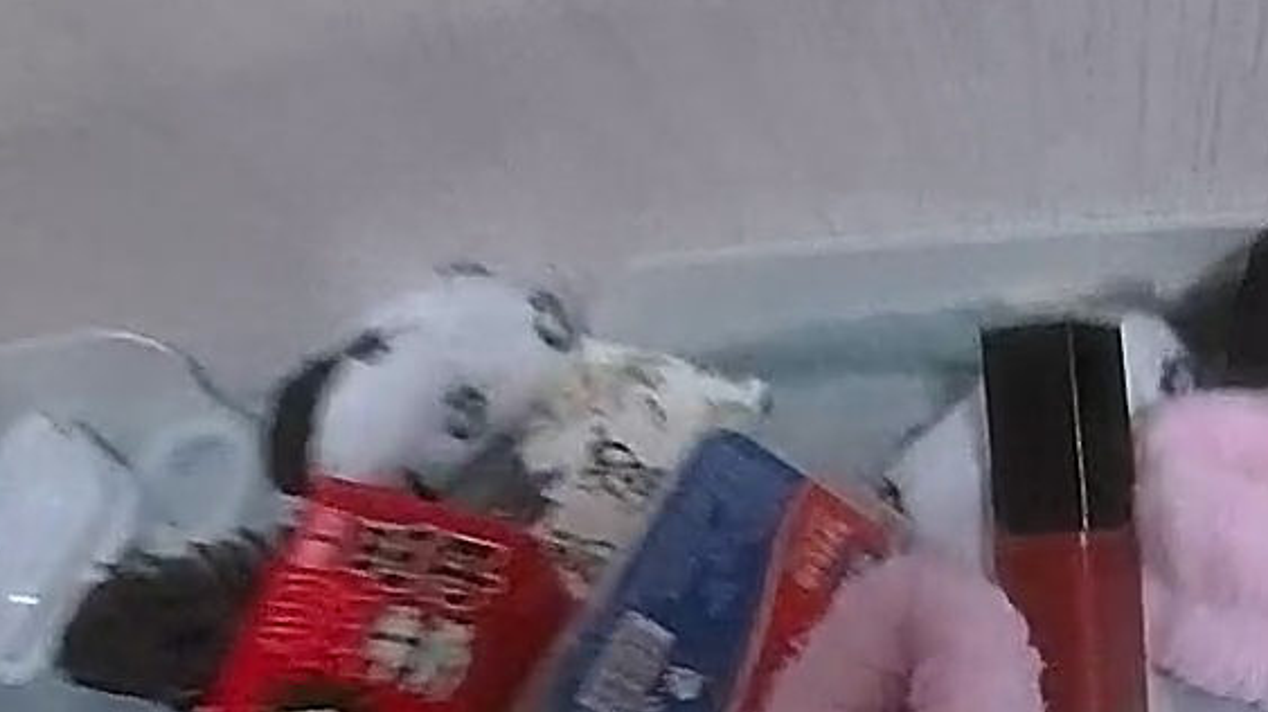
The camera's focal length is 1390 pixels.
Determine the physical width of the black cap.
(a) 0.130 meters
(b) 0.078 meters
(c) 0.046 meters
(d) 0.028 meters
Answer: d
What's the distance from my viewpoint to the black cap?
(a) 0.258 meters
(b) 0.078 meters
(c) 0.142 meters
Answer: a
